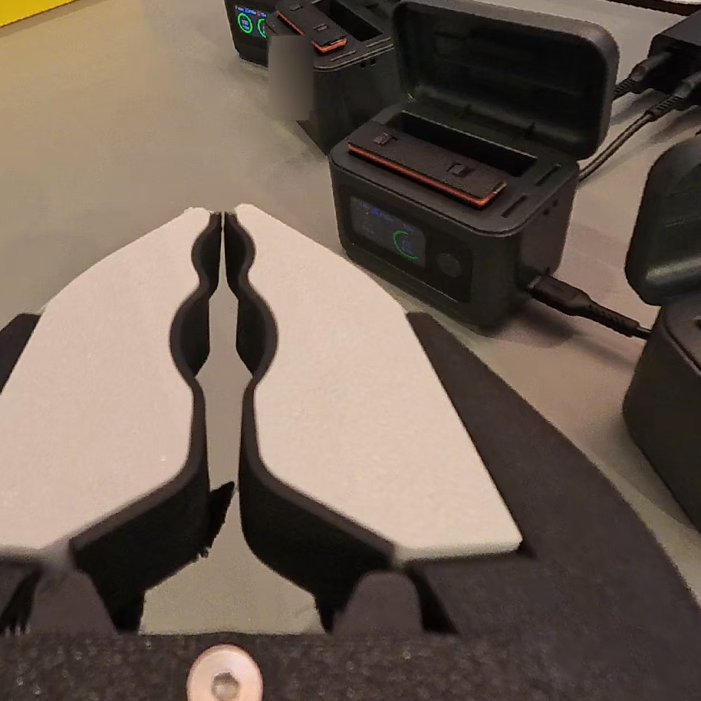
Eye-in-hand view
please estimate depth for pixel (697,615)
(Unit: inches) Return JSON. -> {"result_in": 3}
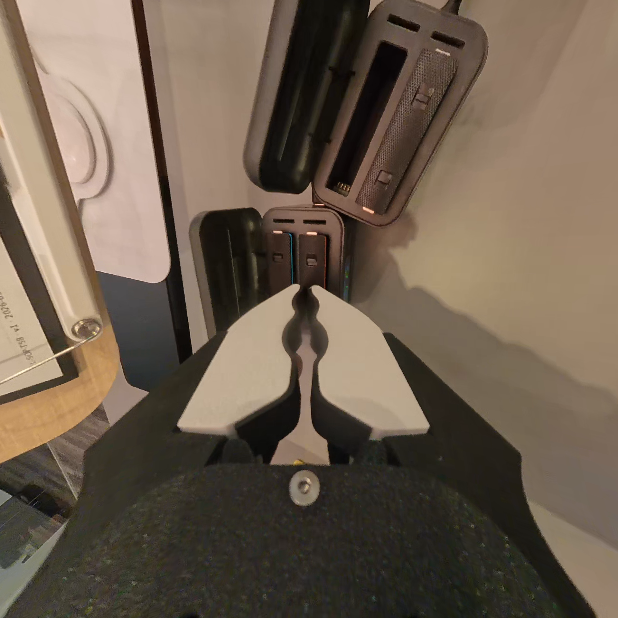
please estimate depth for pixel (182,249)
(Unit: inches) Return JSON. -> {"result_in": 9}
